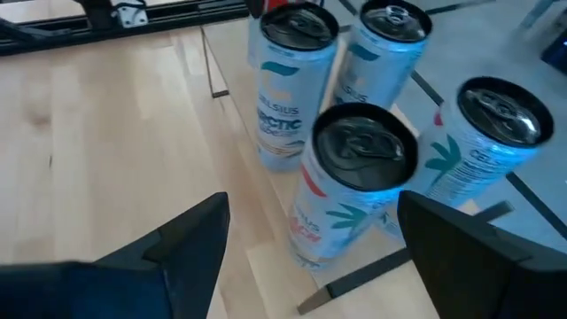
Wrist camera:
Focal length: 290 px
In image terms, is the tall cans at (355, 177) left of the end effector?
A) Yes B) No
B)

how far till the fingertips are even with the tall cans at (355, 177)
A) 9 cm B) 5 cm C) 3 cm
C)

